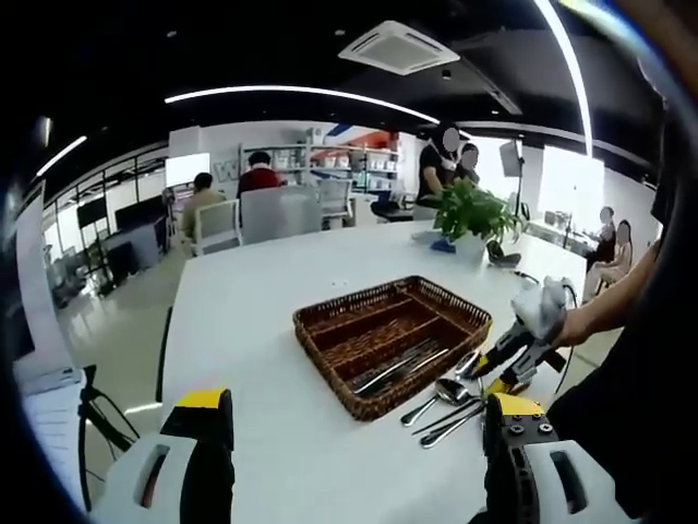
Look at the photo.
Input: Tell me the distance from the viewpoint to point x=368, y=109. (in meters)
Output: 4.755 m.
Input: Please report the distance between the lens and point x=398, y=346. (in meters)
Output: 0.393 m.
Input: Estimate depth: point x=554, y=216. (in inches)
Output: 116.8 in.
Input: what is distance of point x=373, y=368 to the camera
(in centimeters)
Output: 36.9 cm.
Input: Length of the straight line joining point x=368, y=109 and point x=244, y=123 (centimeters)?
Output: 310.0 cm.
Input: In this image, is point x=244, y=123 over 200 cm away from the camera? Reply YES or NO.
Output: YES.
